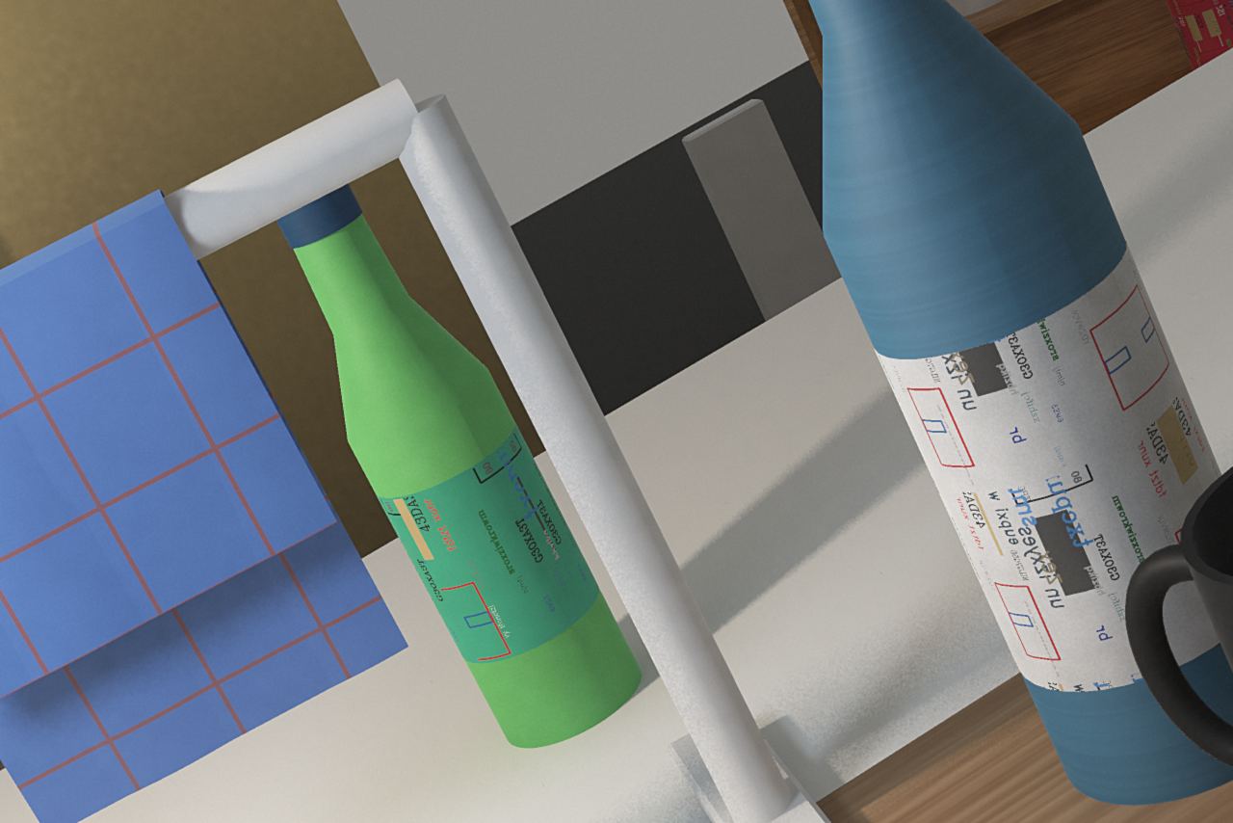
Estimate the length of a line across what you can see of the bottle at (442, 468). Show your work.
True span: about 5.9 cm
Opposite edges: (379, 501), (518, 430)
Apparent span = sqrt((518 - 379)^2 + (501 - 430)^2) = 156 px
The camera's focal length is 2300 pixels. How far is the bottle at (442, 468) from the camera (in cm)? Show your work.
Distance = focal length * true span / apparent span = 2300 * 5.9 / 156 = 87.0 cm
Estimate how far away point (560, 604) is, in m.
0.877
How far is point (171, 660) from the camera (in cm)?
70.3
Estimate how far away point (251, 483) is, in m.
0.665
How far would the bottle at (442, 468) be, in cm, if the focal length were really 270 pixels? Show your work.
Distance = focal length * true span / apparent span = 270 * 5.9 / 156 = 10.2 cm
